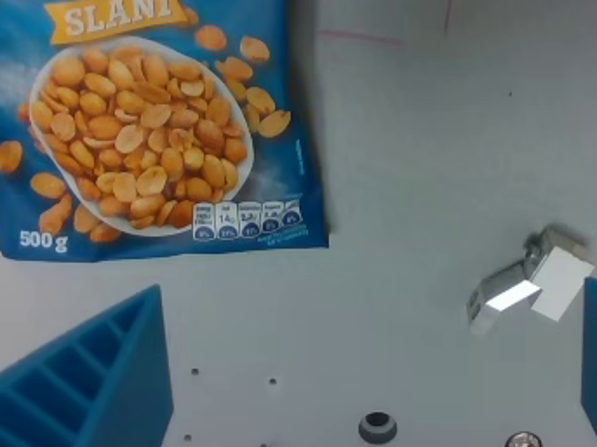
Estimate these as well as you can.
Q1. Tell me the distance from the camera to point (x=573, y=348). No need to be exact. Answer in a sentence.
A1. Point (x=573, y=348) has a depth from the camera of 19 inches.

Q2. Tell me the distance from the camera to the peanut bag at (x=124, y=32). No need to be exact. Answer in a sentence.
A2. The peanut bag at (x=124, y=32) has a depth from the camera of 16 inches.

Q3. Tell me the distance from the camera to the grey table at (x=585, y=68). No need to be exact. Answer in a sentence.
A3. The grey table at (x=585, y=68) has a depth from the camera of 17 inches.

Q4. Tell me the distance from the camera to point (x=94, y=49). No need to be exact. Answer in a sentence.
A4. Point (x=94, y=49) has a depth from the camera of 16 inches.

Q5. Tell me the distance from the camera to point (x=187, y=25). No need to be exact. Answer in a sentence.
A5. Point (x=187, y=25) has a depth from the camera of 16 inches.

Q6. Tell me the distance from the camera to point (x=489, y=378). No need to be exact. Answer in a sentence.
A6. Point (x=489, y=378) has a depth from the camera of 19 inches.

